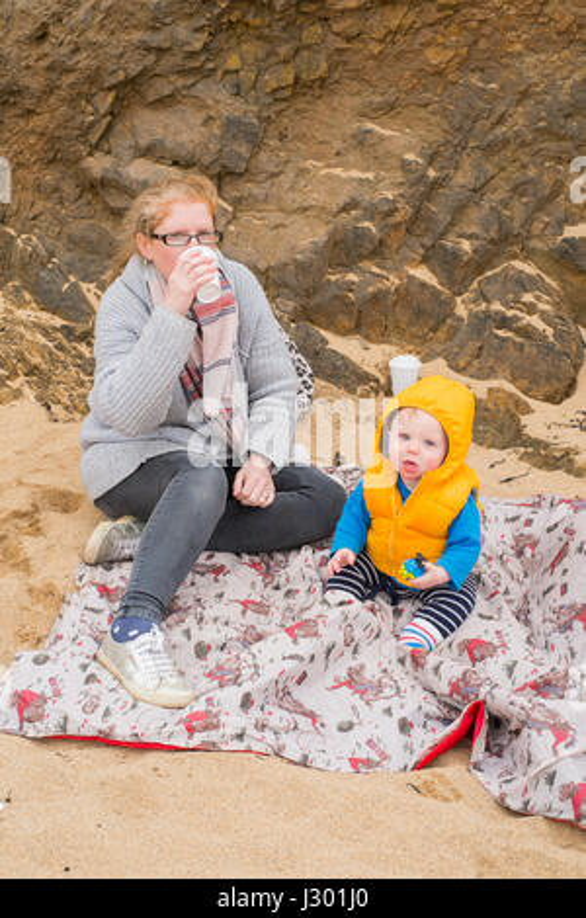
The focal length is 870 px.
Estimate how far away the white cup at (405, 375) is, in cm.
410.9
